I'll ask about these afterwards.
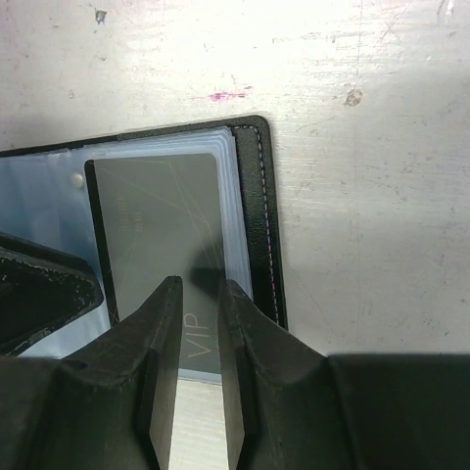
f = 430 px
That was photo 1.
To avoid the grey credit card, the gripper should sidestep right.
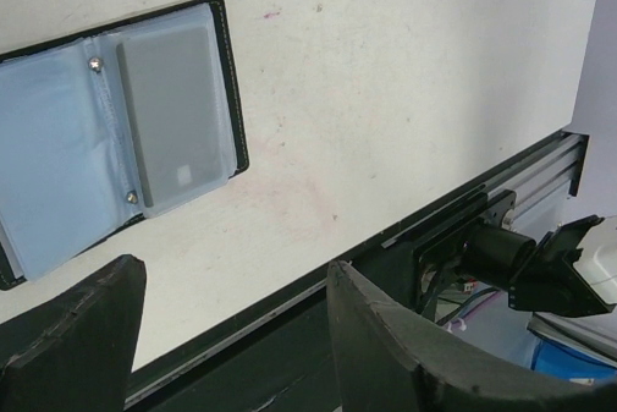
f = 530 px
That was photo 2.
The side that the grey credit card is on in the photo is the left.
